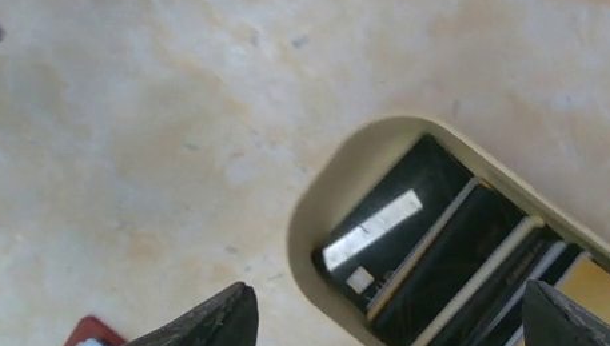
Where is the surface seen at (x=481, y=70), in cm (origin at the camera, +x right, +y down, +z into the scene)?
(9.0, -5.3, 28.8)

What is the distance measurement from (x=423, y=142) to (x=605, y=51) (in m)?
0.10

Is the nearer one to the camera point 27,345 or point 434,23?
point 434,23

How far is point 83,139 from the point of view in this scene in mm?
352

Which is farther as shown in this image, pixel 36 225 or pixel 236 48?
pixel 36 225

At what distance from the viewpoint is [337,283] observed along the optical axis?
11.20 inches

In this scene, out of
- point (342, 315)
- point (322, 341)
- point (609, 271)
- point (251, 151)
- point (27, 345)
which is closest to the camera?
point (609, 271)

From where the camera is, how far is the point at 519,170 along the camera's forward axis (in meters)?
0.28

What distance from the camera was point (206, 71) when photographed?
1.095ft

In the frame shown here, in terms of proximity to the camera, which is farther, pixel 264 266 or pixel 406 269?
pixel 264 266

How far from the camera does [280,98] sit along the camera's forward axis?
31.9 centimetres

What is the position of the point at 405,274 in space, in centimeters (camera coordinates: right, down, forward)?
(4.7, 4.8, 26.6)

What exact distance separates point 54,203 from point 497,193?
0.25 meters

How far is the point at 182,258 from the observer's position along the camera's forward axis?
32.6cm

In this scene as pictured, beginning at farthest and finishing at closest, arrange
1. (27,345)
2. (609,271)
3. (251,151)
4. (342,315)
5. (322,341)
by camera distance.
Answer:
(27,345)
(251,151)
(322,341)
(342,315)
(609,271)

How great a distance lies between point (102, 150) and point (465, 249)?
21.1 cm

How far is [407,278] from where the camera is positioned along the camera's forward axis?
0.871 ft

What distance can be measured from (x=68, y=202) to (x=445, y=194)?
21.3 cm

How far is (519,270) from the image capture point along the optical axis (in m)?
0.25

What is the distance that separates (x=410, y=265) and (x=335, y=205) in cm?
4.8

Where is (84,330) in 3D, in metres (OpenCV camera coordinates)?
(-0.119, 0.087, 0.335)

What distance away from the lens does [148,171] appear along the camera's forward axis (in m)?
0.34

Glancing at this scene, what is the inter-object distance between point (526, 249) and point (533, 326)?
0.425ft
